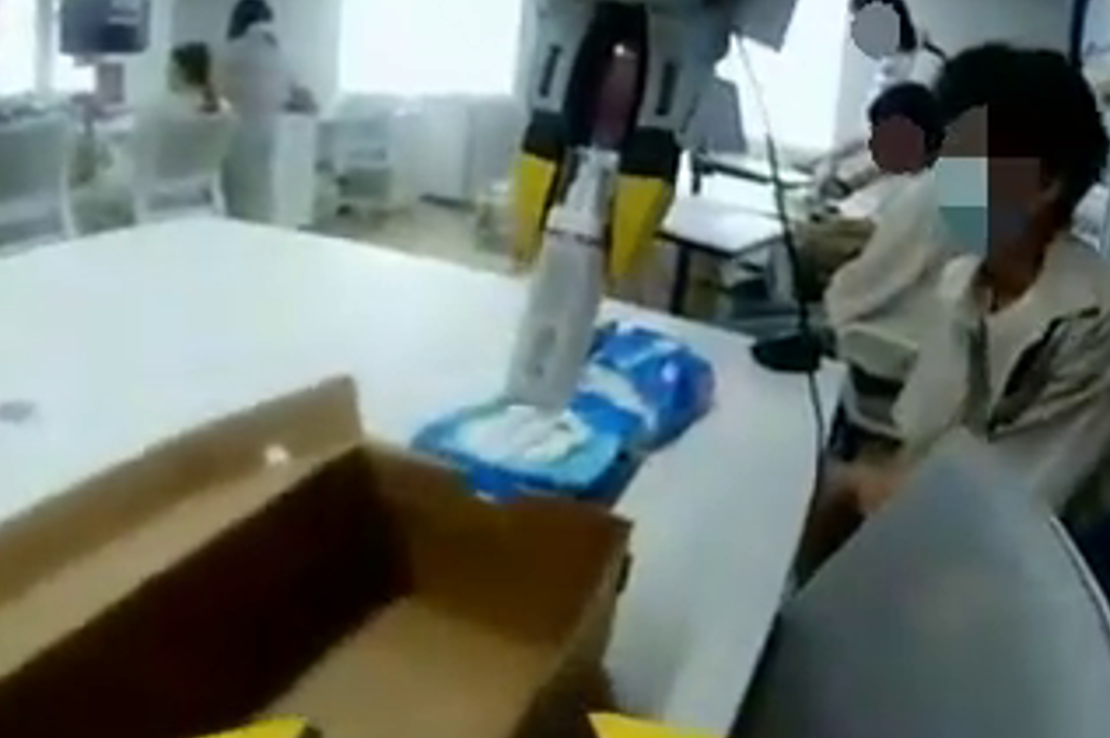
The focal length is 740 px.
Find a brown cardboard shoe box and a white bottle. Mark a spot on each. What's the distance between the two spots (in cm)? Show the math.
Brown cardboard shoe box: pixel (271, 564), depth: about 34.3 cm
White bottle: pixel (569, 274), depth: about 31.9 cm
Difference in the image plane: about 19.3 cm
Depth difference = 34.3 - 31.9 = 2.4 cm
Straight-line distance = sqrt(difference in the image plane^2 + depth difference^2) = sqrt(19.3^2 + 2.4^2) = 19.4 cm
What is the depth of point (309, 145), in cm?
441.3
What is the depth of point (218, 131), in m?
3.09
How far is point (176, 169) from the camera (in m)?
3.07
